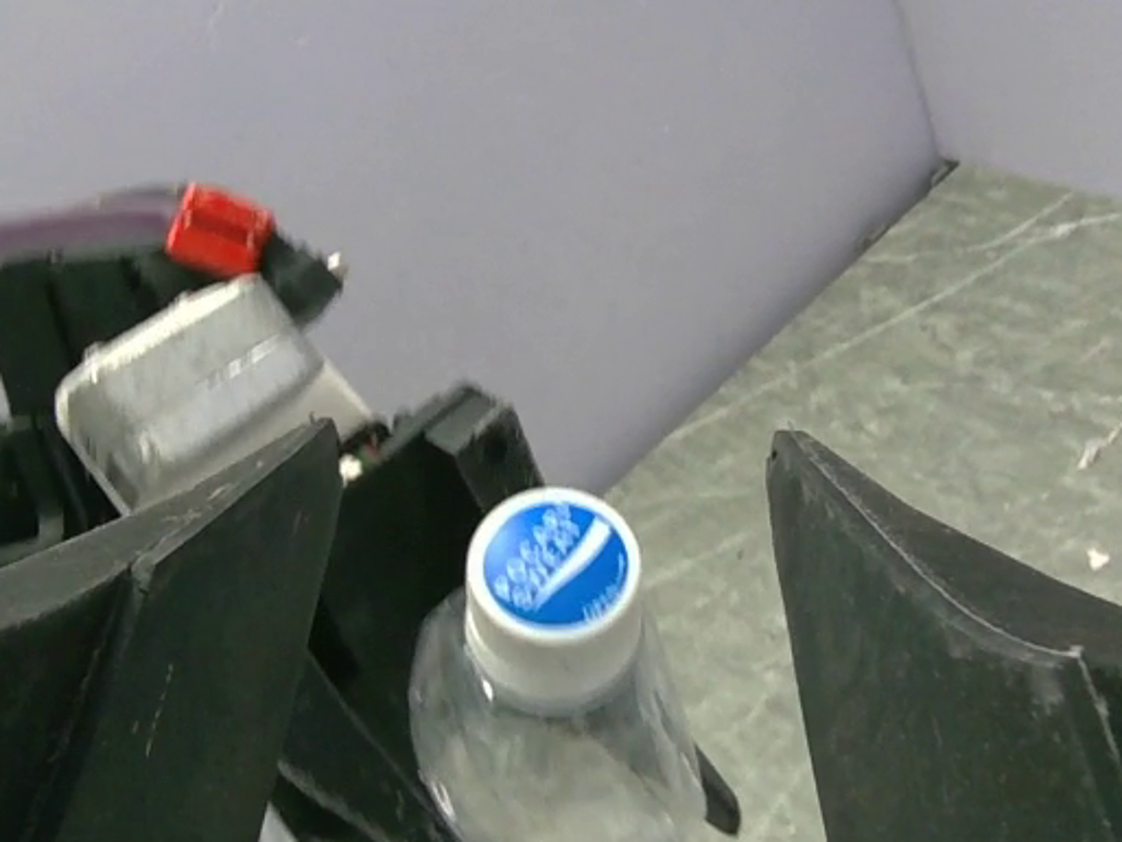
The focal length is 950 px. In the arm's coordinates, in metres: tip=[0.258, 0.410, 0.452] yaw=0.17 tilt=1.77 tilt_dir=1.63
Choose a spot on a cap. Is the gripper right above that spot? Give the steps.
Cap: pixel (552, 556)
Going straight down, the gripper lands at: (608, 521)
Error right in the image ~ -0.010 m
Error up in the image ~ -0.004 m
Image right, in the arm's axes = (cos(yaw), sin(yaw)) = (cos(0.17), sin(0.17)) = (0.986, 0.169)
Image up, in the arm's axes = (-sin(yaw), cos(yaw)) = (-0.169, 0.986)
Move = error right * image right + error up * image up = -0.010 * (0.986, 0.169) + (-0.004) * (-0.169, 0.986) = (-0.009, -0.006) m
New position = tip + move = (0.258, 0.410) + (-0.009, -0.006) = (0.249, 0.404) m
Distance to move = sqrt((-0.009)**2 + (-0.006)**2) = 0.011 m
Lined up (within 0.02 m)? 0.011 < 0.02, so yes
